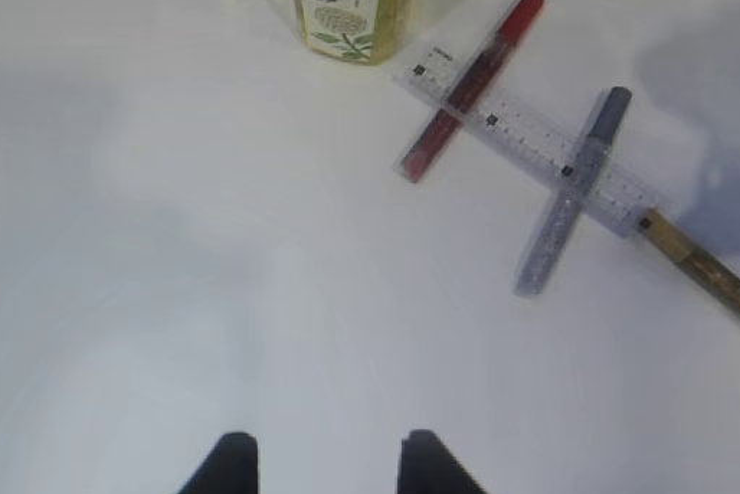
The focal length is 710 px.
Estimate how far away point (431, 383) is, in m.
0.393
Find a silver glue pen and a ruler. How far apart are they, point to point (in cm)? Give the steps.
Silver glue pen: at (569, 187), depth: about 39.7 cm
Ruler: at (530, 143), depth: about 40.7 cm
Difference across the image: about 3.3 cm
Depth difference = 40.7 - 39.7 = 1.0 cm
Distance = sqrt(difference across the image^2 + depth difference^2) = sqrt(3.3^2 + 1.0^2) = 3.4 cm
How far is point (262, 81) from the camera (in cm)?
42.0
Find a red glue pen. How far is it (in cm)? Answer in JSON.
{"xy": [472, 82], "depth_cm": 40.6}
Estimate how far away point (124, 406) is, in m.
0.399
